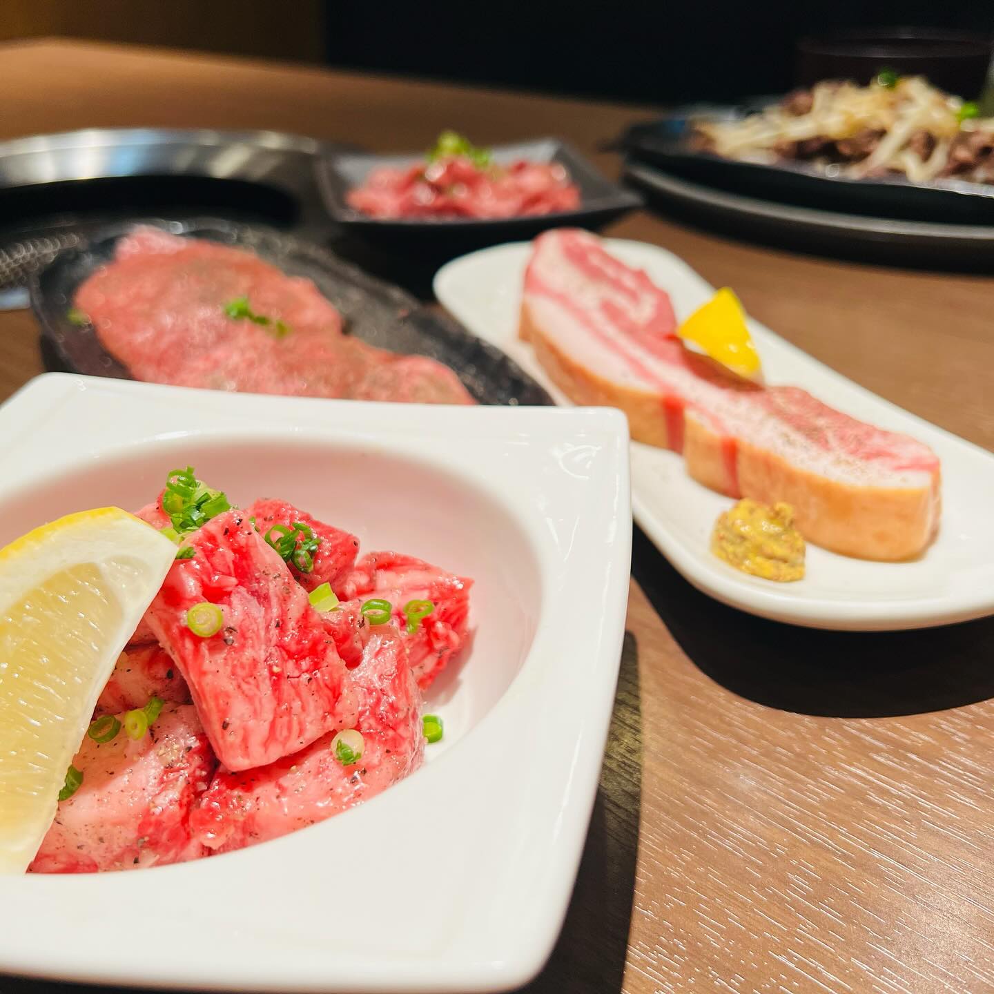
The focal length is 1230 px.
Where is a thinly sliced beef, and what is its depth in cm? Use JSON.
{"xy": [241, 327], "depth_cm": 41.7}
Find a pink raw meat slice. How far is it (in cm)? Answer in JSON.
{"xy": [722, 406], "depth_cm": 37.4}
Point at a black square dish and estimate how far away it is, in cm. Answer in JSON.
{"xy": [469, 230], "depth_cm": 51.3}
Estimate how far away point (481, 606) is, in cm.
30.1
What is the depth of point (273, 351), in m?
0.40
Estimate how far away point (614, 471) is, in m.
0.29
